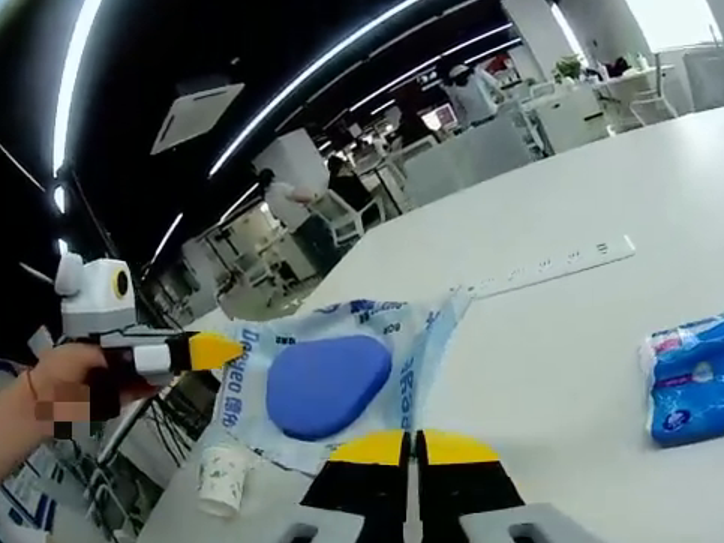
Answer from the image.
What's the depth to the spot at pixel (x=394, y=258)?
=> About 74.0 centimetres
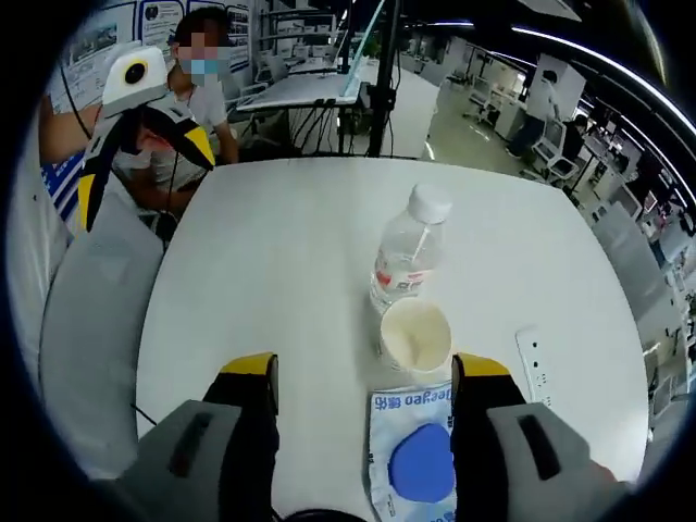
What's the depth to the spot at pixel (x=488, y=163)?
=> About 232.3 centimetres
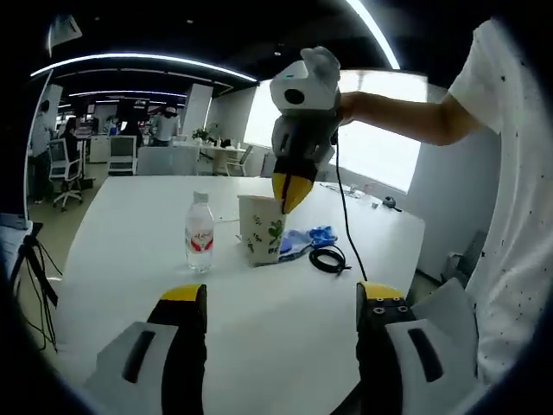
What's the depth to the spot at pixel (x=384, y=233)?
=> About 84.3 centimetres
